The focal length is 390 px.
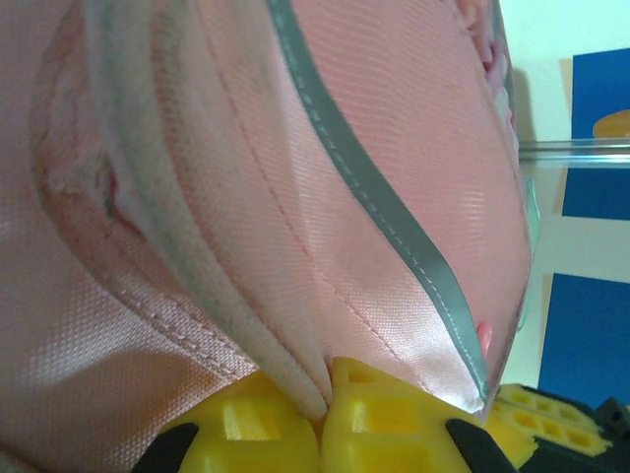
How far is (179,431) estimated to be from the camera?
0.203 ft

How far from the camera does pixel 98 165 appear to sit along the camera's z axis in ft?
0.228

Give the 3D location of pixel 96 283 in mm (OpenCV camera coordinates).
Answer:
(-43, 9, 75)

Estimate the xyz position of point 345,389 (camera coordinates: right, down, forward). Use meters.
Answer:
(0.006, 0.030, 0.074)

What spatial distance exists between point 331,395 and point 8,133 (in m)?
0.076

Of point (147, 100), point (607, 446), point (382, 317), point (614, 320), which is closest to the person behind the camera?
point (147, 100)

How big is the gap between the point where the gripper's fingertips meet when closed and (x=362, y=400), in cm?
2.4

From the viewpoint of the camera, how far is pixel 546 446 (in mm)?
181

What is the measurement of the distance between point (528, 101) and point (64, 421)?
73.0cm

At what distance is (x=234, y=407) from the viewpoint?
0.229ft

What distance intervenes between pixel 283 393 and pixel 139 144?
53 mm

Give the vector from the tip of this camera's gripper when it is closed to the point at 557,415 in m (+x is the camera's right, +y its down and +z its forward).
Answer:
(0.126, 0.060, 0.109)

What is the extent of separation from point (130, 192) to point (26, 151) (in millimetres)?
21

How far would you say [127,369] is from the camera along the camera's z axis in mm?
80

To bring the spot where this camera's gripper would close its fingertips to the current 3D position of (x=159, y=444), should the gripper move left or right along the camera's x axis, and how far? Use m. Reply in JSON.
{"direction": "left", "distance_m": 0.025}

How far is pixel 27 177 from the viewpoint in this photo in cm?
7.0

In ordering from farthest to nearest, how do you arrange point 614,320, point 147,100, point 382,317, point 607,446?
point 614,320, point 607,446, point 382,317, point 147,100

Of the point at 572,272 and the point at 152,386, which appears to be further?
the point at 572,272

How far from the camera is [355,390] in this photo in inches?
2.91

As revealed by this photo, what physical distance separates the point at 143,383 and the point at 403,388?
54mm

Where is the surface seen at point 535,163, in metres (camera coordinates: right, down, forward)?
(0.442, -0.147, 0.774)

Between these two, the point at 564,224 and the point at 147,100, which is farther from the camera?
the point at 564,224

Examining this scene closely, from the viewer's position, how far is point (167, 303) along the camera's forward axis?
0.077m

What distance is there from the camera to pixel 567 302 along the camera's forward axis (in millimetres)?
700

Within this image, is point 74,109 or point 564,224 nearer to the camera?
point 74,109

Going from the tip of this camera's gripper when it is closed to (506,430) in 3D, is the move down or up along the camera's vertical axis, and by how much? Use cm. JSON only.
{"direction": "down", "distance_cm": 6.2}
